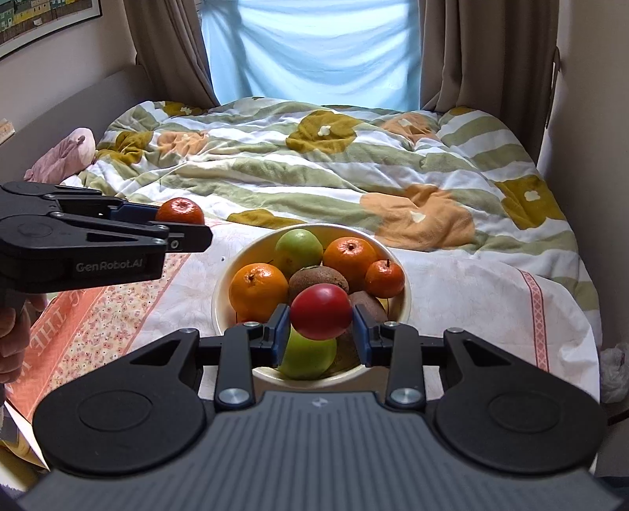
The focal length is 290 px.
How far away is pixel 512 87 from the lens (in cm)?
91.6

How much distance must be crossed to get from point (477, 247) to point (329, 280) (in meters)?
0.482

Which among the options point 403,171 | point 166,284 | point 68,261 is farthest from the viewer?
point 403,171

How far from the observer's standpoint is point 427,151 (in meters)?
0.809

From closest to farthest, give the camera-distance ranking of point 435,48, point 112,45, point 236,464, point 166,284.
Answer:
point 236,464 → point 166,284 → point 435,48 → point 112,45

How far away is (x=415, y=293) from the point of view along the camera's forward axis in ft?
1.031

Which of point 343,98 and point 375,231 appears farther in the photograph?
point 343,98

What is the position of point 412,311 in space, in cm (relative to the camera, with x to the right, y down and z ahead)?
(10.2, 7.5, 29.8)

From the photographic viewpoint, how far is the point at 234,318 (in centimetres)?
29.2

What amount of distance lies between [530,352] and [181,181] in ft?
3.300

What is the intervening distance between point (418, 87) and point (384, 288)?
4.397ft

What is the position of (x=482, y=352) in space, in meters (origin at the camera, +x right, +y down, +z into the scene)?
(0.050, 0.034, 0.075)

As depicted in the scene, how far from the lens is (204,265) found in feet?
1.210

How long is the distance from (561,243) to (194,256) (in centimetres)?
73.5

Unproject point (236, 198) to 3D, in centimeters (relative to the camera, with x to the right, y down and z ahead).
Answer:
(-23.2, -12.2, 80.8)

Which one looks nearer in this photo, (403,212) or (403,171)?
(403,212)

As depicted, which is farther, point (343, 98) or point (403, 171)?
point (343, 98)

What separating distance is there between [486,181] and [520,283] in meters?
0.511

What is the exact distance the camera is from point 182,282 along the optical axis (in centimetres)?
35.0

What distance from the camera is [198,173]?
0.893 metres

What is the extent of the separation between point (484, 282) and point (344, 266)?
178 mm

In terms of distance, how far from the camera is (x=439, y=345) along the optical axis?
8.7 cm

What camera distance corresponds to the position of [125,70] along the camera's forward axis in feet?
3.804
